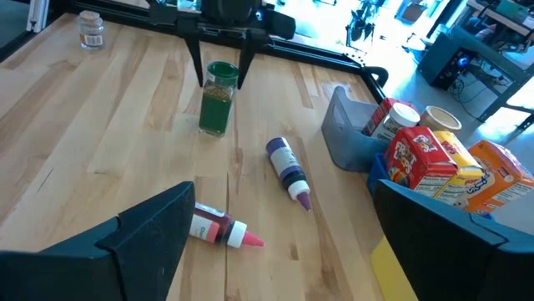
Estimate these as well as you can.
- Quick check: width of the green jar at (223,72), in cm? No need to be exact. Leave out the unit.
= 4
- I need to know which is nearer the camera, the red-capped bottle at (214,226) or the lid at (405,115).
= red-capped bottle
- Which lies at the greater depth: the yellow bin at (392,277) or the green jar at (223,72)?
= green jar
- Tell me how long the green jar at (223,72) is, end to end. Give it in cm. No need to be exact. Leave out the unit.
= 11
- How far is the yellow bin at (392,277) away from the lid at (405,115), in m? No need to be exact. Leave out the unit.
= 0.23
